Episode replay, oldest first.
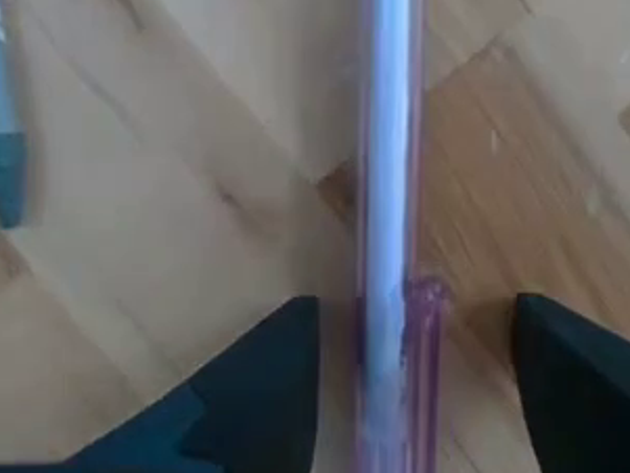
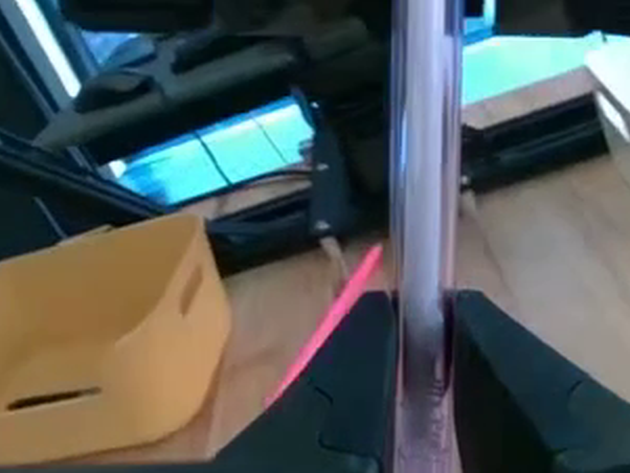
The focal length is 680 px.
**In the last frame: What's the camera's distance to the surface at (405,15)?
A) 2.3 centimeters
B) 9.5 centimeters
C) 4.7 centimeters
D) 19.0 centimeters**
B

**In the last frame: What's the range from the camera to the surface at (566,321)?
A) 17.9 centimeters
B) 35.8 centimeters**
B

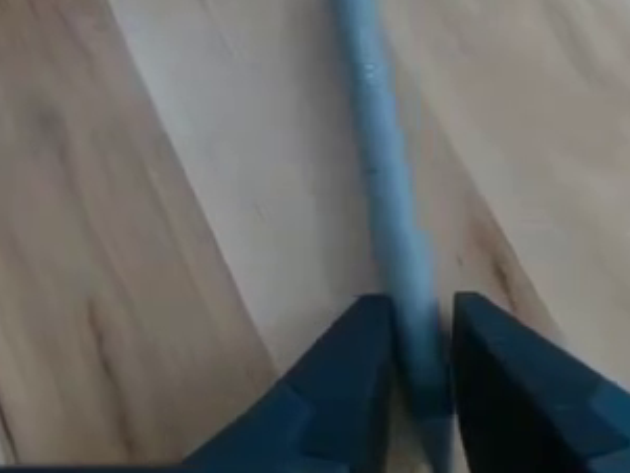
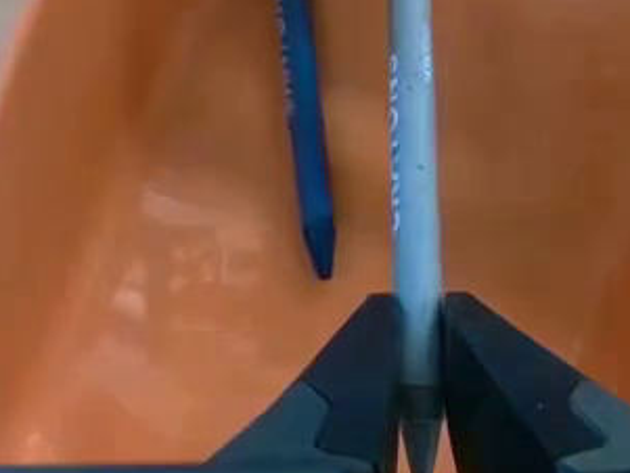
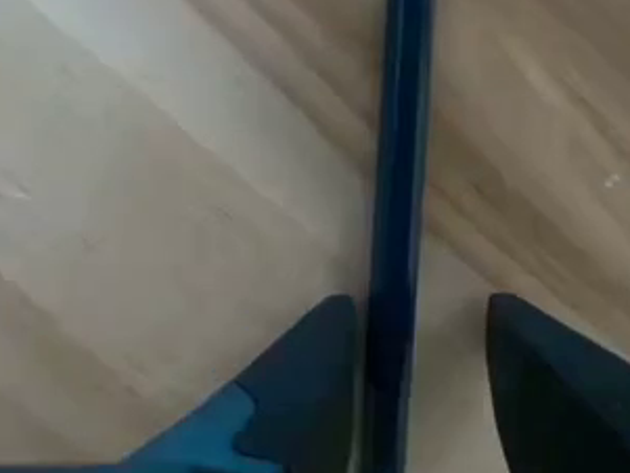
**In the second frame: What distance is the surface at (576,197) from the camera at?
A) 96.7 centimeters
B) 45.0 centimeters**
B

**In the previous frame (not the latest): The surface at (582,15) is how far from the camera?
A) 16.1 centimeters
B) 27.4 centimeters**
A

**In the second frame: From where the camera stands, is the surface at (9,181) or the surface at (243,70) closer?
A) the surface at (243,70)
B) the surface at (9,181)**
B

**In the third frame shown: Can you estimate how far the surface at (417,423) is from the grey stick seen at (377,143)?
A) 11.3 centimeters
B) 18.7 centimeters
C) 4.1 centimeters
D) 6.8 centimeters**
C

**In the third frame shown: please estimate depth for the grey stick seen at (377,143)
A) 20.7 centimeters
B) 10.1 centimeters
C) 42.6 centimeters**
B

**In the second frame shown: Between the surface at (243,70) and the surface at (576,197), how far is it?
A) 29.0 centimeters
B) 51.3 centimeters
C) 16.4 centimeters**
B

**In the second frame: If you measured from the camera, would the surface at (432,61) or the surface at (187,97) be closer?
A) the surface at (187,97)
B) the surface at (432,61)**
B

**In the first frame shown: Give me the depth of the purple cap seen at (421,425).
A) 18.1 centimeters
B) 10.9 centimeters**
B

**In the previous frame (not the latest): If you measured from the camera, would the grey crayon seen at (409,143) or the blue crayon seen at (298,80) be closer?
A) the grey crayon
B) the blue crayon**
A

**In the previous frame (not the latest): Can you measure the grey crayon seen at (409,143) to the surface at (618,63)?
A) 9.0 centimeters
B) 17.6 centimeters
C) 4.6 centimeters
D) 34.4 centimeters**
A

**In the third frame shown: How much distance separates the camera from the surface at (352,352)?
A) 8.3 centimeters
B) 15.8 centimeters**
A

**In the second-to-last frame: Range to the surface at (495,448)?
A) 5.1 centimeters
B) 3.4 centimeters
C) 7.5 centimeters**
C

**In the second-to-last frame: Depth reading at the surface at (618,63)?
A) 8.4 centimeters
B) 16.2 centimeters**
B

